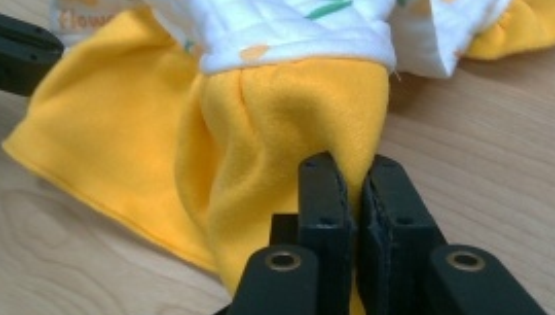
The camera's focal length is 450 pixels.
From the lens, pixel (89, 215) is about 7.5 inches away.
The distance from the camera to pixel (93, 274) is 6.9 inches.
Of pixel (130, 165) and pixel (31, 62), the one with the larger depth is pixel (31, 62).
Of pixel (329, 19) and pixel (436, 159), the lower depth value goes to pixel (329, 19).
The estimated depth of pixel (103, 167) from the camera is 6.5 inches.
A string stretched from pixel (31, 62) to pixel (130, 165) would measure 2.8 inches.
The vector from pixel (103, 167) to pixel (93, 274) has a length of 1.7 inches.
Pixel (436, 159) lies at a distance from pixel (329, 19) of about 3.4 inches.
